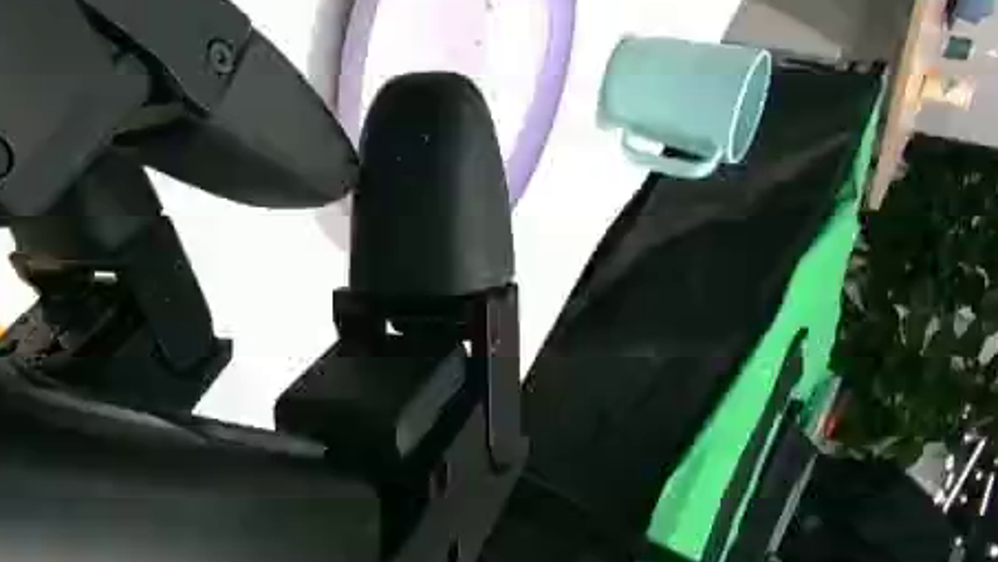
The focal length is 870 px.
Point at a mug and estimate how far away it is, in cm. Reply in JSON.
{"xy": [681, 109], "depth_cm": 56.9}
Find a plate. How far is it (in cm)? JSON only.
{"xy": [461, 3], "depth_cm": 41.0}
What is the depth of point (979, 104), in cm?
214.8
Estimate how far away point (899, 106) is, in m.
1.955
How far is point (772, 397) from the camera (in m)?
1.089
